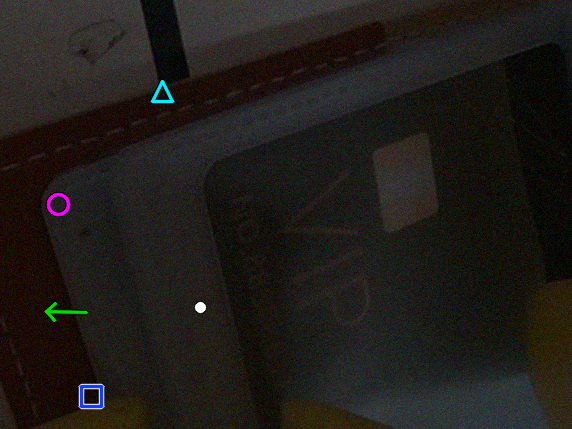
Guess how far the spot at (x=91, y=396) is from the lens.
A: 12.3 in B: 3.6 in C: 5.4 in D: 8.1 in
B
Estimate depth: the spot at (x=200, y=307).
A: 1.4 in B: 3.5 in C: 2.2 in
B
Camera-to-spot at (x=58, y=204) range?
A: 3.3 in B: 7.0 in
A
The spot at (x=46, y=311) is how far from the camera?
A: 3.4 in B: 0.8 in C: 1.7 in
A
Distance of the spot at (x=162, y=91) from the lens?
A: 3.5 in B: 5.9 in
A
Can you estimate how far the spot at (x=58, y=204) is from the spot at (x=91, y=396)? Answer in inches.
0.9 in
